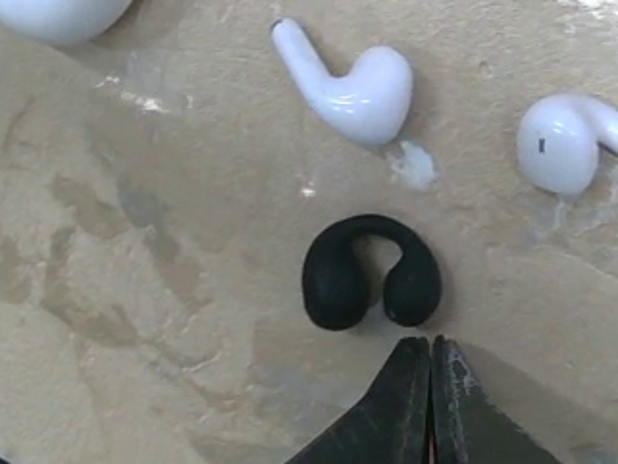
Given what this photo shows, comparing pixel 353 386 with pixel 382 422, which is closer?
pixel 382 422

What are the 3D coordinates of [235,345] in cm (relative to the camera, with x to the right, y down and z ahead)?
(-1.5, 2.5, 16.7)

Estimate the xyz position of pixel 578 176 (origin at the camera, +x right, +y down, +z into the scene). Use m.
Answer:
(0.047, -0.010, 0.128)

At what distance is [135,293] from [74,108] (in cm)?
4.1

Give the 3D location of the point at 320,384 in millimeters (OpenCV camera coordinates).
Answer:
(3, 32, 162)

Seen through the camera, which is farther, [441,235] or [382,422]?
[441,235]

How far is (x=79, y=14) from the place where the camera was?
0.493 feet

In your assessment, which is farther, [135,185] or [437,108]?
[135,185]

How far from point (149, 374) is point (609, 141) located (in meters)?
0.110

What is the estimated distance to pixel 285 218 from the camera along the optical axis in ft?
0.523

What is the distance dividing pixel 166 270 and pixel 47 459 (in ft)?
0.188

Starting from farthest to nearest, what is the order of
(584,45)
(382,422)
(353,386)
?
(353,386) → (584,45) → (382,422)

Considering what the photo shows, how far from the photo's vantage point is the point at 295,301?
161mm

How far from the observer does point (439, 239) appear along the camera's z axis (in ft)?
0.489

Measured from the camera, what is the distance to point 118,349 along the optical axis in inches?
6.96

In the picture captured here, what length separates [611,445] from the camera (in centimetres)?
14.2

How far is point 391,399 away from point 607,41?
7.8 cm

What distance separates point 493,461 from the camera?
82 mm

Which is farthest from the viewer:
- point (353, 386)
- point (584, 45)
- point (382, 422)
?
point (353, 386)

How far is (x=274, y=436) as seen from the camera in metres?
0.167

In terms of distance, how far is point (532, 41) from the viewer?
0.454 feet

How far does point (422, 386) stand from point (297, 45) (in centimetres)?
6.9

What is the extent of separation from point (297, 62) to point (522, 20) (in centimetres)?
4.3
